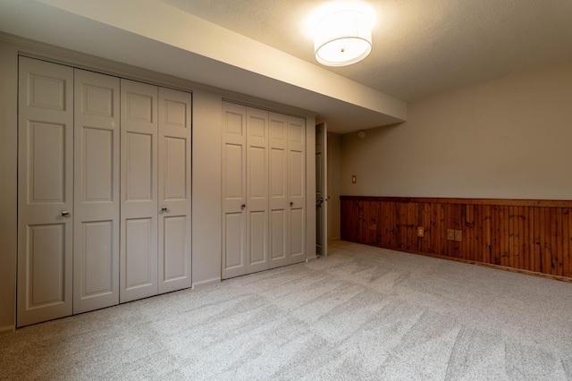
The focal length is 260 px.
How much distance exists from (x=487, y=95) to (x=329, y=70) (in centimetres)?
218

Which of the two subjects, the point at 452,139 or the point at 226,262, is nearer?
the point at 226,262

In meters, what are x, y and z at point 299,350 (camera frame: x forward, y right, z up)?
(1.62, 0.09, -0.99)

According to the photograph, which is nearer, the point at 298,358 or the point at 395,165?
the point at 298,358

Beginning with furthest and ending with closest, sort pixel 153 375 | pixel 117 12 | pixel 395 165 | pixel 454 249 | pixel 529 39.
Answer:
pixel 395 165, pixel 454 249, pixel 529 39, pixel 117 12, pixel 153 375

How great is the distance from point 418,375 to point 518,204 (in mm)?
2894

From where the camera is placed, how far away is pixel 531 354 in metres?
1.56

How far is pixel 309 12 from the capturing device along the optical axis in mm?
2051

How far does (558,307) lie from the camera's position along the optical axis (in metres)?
2.20

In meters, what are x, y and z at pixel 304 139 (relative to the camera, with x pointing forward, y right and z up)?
(3.66, 0.26, 0.71)

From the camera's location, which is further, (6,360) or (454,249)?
(454,249)

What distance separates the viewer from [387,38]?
7.79 feet

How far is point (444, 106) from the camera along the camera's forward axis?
12.5 ft

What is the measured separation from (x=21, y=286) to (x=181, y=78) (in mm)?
2123

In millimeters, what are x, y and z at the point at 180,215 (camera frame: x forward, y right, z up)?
(2627, -1055, -256)

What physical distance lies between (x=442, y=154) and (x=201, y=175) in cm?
342

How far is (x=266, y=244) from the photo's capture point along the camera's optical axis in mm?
3293

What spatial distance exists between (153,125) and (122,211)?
2.74 feet

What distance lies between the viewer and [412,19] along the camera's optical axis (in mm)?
2119

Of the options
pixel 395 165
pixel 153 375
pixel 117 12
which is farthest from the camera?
pixel 395 165

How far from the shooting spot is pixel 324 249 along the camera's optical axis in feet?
12.9

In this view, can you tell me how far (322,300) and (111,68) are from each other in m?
2.73

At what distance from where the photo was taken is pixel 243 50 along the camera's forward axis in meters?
2.35
